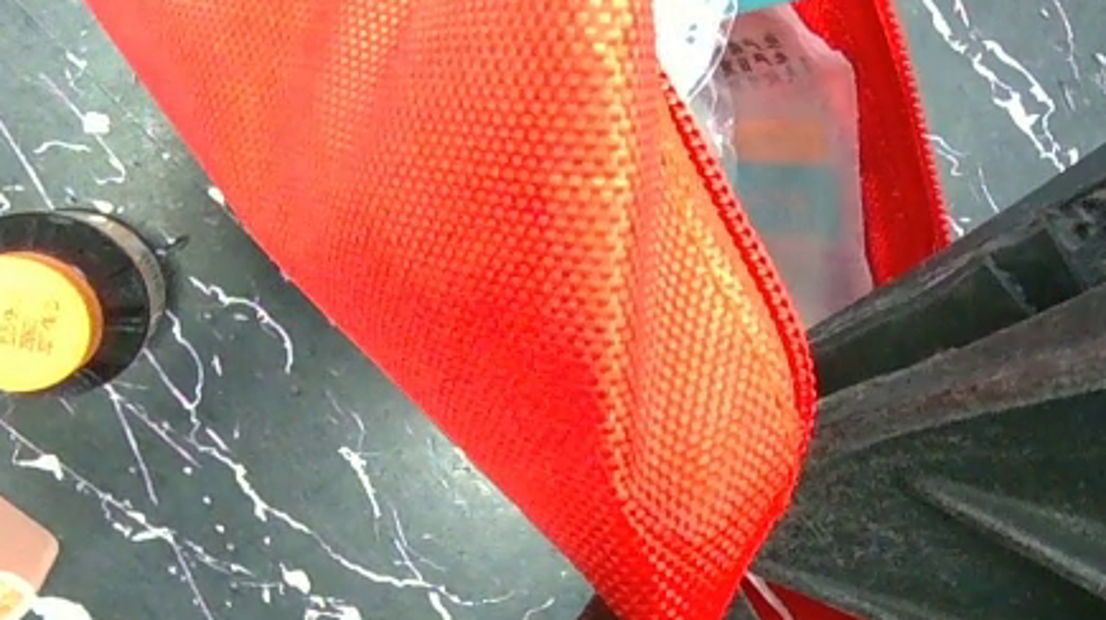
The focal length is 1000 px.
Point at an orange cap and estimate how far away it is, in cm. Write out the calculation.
Position in the image: (13, 316)
Endpoints: (19, 252), (19, 392)
Span in the image = 392 - 252 = 140 px
Real span ≈ 2.9 cm
Depth = focal length · real span / span in the image = 1000 · 2.9 / 140 = 20.7 cm
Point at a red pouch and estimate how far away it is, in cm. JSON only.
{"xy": [392, 36], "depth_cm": 8.4}
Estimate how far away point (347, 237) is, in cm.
9.5
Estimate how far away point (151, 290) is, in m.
0.259
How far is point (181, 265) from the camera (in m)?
0.303
